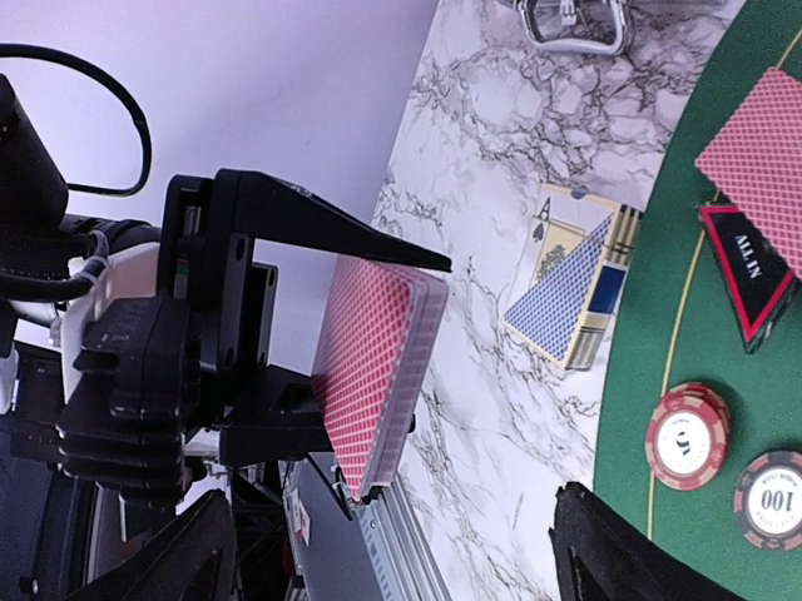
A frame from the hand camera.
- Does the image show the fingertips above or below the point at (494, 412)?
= Below.
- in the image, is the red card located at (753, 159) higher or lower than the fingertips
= Higher.
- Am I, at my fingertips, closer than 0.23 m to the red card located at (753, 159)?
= Yes.
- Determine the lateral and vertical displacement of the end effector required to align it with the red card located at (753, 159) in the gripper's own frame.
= 0.147 m right; 0.083 m up.
